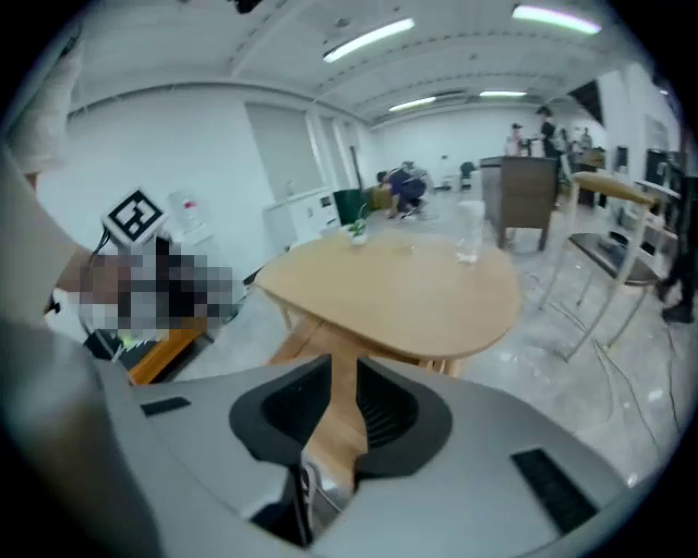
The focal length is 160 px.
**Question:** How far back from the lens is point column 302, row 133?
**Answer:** Roughly 251.1 centimeters.

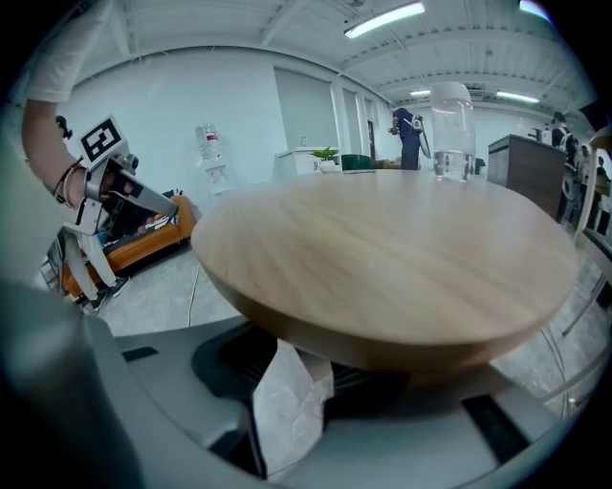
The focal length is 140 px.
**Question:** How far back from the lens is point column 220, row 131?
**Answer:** Roughly 142.4 centimeters.

